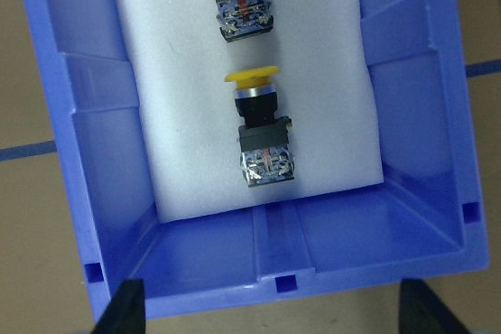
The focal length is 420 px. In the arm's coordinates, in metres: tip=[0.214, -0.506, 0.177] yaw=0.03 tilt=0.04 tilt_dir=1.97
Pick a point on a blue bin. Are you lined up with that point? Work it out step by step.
Blue bin: pixel (416, 225)
Where the gripper would land: (265, 198)
Gap right in the picture ≈ 0.085 m
Gap up in the picture ≈ -0.002 m
Picture right, in the arm's axes = (cos(yaw), sin(yaw)) = (cos(0.03), sin(0.03)) = (1.000, 0.030)
Picture up, in the arm's axes = (-sin(yaw), cos(yaw)) = (-0.030, 1.000)
Move = gap right * picture right + gap up * picture up = 0.085 * (1.000, 0.030) + (-0.002) * (-0.030, 1.000) = (0.085, 0.001) m
Goal = tip + move = (0.214, -0.506) + (0.085, 0.001) = (0.299, -0.505) m
Length of the move = sqrt(0.085^2 + 0.001^2) = 0.085 m
Lined up (within 0.02 m)? 0.085 >= 0.02, so no
